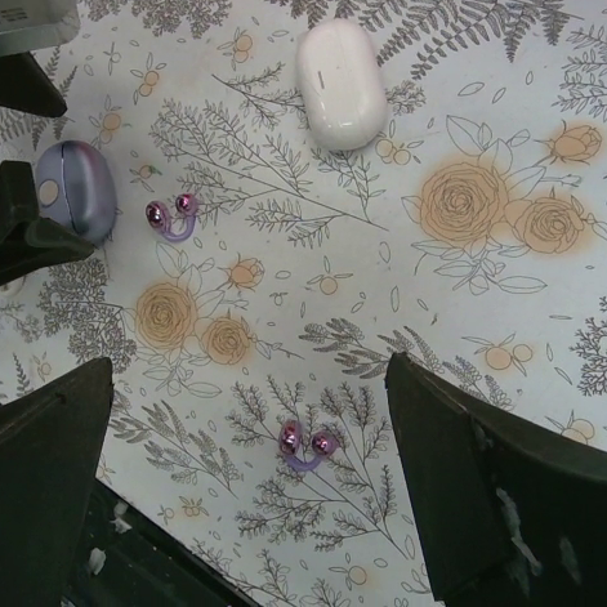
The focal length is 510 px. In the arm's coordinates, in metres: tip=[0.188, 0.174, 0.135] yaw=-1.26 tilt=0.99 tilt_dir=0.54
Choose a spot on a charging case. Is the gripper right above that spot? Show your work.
Charging case: pixel (338, 71)
Spot straight below the gripper: (329, 359)
Offset right in the picture ≈ 0.011 m
Offset up in the picture ≈ 0.141 m
Picture right, in the arm's axes = (cos(yaw), sin(yaw)) = (cos(-1.26), sin(-1.26)) = (0.306, -0.952)
Picture up, in the arm's axes = (-sin(yaw), cos(yaw)) = (0.952, 0.306)
Move = offset right × picture right + offset up × picture up = 0.011 × (0.306, -0.952) + 0.141 × (0.952, 0.306) = (0.138, 0.033) m
Goal = tip + move = (0.188, 0.174) + (0.138, 0.033) = (0.326, 0.207) m
Distance to move = √(0.138² + 0.033²) = 0.142 m
Lined up (within 0.02 m)? 0.142 ≥ 0.02, so no
